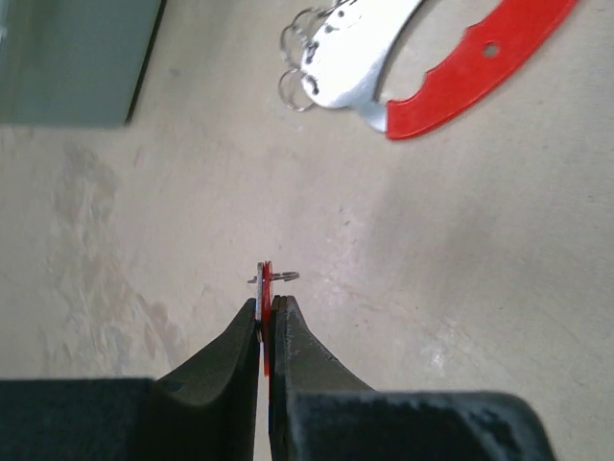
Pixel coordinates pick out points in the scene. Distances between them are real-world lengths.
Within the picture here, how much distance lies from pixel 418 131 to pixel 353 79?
0.047 metres

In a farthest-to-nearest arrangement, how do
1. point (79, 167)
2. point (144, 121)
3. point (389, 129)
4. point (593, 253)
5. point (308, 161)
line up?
point (79, 167) > point (144, 121) > point (308, 161) > point (389, 129) > point (593, 253)

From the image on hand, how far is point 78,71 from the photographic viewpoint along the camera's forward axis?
0.253m

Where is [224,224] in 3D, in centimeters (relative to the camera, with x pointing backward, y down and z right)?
(-27.4, -0.4, -5.5)

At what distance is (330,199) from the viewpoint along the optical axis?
0.235 m

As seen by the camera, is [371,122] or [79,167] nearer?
[371,122]

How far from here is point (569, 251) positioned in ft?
0.596

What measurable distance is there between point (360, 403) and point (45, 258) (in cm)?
43.4

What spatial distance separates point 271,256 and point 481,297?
122 mm

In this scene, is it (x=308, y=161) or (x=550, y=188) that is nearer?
(x=550, y=188)

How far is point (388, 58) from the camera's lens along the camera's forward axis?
0.704 feet

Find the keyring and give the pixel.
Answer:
(362,48)

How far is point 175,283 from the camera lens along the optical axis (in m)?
0.300

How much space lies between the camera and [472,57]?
7.58 inches

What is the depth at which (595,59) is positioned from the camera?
6.82 inches

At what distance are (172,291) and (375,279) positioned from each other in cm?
15.8

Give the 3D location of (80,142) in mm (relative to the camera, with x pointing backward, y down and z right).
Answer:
(-346, -75, -195)

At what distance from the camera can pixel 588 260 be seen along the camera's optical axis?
0.585 ft
